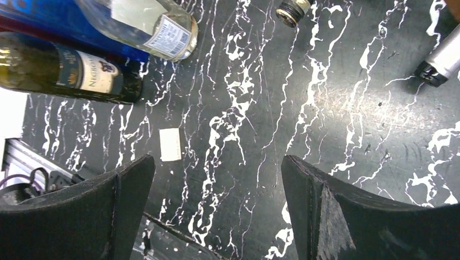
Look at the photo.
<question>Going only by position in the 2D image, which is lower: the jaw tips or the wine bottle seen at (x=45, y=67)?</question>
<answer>the jaw tips</answer>
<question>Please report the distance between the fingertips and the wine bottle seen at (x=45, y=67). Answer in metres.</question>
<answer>0.290</answer>
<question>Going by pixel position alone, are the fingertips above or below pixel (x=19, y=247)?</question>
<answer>above</answer>
